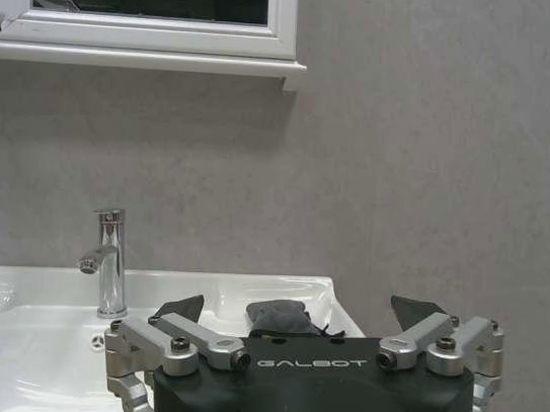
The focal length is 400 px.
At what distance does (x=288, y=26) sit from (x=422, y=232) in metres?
0.462

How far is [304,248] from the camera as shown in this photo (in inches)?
30.28

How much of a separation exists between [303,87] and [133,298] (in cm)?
51.0

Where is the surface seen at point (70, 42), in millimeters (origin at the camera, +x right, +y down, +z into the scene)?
(-325, -261, 626)

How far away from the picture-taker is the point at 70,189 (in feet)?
2.418

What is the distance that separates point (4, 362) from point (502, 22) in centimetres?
107.8

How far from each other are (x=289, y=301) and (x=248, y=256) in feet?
0.468

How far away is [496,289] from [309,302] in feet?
1.302

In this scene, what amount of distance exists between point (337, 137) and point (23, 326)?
635 mm

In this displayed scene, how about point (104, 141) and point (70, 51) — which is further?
point (104, 141)

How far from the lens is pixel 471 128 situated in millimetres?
778

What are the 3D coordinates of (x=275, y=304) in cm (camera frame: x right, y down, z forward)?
(0.0, 16.0, 63.9)

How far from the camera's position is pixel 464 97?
2.543ft

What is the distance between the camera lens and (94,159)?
2.421 feet

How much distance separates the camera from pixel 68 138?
0.734m

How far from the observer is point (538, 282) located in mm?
794

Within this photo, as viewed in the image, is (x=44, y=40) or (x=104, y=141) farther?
(x=104, y=141)

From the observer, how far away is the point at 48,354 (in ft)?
2.020

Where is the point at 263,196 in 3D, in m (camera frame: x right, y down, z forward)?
(-0.022, -0.017, 0.760)

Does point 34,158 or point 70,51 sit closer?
point 70,51

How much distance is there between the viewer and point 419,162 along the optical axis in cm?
77.6
